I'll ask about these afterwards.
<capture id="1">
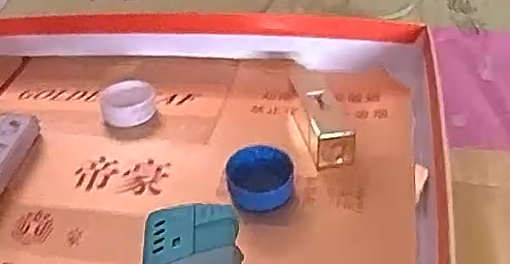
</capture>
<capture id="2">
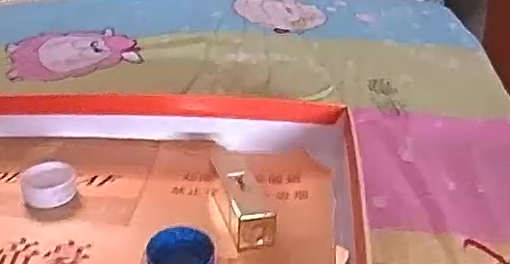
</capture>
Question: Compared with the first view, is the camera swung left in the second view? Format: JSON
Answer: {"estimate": "no"}

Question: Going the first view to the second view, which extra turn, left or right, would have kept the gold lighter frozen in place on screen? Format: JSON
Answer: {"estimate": "left"}

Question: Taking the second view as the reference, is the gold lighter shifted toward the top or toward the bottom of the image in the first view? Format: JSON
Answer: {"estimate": "toward the top"}

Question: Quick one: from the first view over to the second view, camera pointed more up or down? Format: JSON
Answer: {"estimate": "up"}

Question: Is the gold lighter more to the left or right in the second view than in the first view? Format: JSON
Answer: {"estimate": "left"}

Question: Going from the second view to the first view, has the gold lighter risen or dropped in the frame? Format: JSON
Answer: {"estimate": "risen"}

